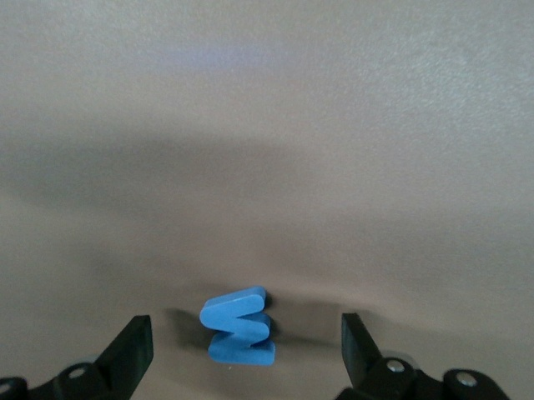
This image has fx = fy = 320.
Q: How far from the tips of my gripper is the blue M-shaped letter at (240, 327)? Answer in cm.
A: 1.4 centimetres
